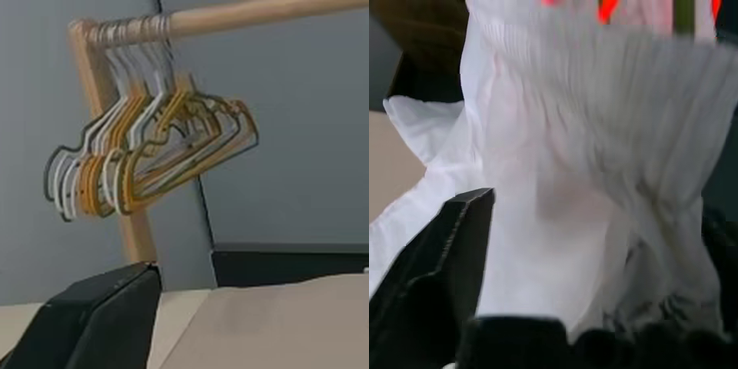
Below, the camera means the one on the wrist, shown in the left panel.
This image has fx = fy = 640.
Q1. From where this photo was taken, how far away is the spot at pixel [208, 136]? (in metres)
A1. 0.829 m

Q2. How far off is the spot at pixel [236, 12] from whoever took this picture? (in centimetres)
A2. 68.4 cm

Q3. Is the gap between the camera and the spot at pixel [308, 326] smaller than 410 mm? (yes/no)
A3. no

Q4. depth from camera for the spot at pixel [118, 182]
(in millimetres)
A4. 644 mm

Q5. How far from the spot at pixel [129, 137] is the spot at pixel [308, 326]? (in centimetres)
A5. 27.0 cm

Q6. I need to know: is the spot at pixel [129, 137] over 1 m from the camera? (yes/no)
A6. no

